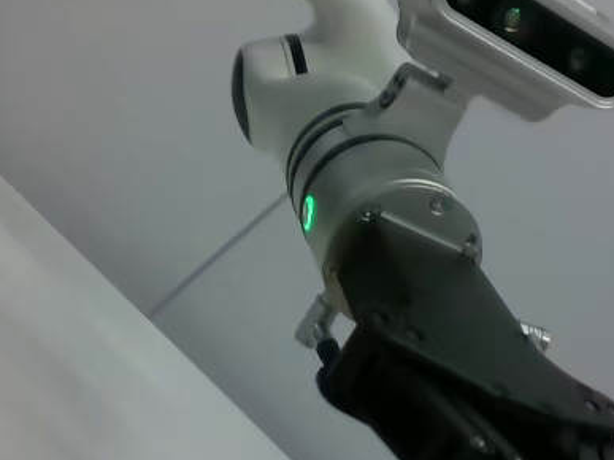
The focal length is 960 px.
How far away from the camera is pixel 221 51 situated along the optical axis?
0.78m

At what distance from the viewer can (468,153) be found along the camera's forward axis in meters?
0.80

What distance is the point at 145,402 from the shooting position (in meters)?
0.65

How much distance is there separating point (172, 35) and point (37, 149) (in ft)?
0.47

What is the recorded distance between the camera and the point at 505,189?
0.81m

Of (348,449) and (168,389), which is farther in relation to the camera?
(348,449)

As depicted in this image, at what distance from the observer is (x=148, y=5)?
76.5 centimetres

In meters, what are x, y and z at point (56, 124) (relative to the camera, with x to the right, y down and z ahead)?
(-0.199, -0.084, 0.784)

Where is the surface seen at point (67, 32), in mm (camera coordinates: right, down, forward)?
(-185, -153, 767)

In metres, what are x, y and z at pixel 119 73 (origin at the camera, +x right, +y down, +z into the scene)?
(-0.148, -0.123, 0.776)

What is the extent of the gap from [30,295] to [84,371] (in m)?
0.06

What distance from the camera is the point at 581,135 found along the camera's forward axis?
0.80 metres

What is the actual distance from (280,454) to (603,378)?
0.981ft

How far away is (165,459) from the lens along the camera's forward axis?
0.60 m

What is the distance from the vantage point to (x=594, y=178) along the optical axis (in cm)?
80.9

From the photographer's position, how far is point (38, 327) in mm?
597

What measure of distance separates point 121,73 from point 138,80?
14 mm

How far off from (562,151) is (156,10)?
1.147 feet

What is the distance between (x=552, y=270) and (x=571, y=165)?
0.09 metres
